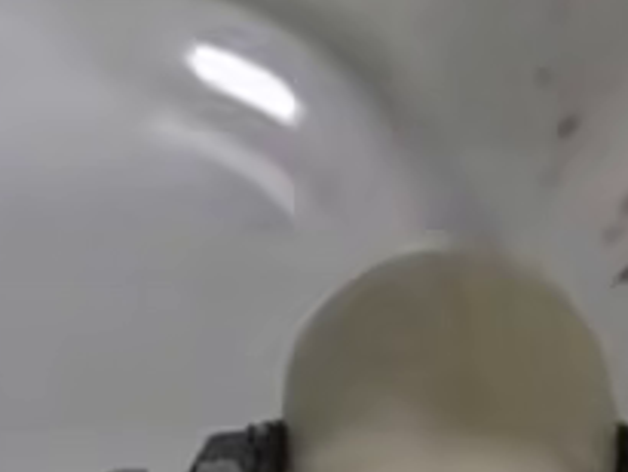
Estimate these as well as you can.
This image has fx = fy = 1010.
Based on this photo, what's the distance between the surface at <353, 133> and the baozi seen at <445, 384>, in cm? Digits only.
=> 15.6
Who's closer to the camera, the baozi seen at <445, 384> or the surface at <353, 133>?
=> baozi seen at <445, 384>
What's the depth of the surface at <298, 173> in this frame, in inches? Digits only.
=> 14.1
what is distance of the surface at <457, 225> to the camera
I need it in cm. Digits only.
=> 36.0
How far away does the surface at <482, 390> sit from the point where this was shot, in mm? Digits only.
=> 216
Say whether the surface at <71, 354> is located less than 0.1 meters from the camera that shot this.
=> No
